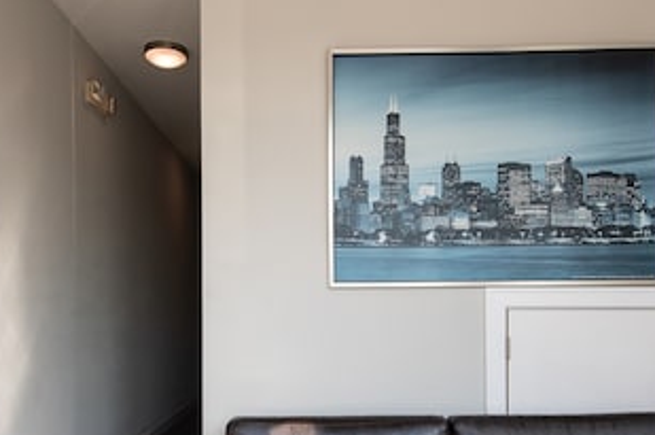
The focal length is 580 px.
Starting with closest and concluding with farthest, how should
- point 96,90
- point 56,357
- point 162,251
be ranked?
point 56,357 < point 96,90 < point 162,251

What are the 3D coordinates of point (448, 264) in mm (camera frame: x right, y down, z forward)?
(528, 220, 2587)

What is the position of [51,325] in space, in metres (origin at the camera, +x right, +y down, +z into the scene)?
(-1.61, 0.64, 3.28)

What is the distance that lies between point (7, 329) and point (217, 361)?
45.8 inches

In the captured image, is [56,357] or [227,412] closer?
[227,412]

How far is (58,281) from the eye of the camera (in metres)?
3.40

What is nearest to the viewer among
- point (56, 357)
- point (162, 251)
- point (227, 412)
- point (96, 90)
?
point (227, 412)

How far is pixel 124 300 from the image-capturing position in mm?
4574

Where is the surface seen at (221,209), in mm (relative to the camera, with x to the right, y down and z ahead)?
(-475, -23, 2611)

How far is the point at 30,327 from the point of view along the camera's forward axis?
3.04 m

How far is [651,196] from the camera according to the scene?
2.63 meters

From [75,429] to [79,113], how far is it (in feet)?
6.67

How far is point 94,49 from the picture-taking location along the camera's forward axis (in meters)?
4.15

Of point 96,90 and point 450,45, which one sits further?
point 96,90

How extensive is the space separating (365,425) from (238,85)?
61.7 inches

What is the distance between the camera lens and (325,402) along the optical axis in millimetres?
2499

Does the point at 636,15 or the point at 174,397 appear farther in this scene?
the point at 174,397

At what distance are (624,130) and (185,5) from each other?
2.47 m

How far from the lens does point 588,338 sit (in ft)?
8.42

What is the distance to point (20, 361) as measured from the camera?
2910mm

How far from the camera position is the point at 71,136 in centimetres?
373

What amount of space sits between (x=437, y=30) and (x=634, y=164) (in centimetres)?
104

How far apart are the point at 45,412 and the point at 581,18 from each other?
11.0 feet
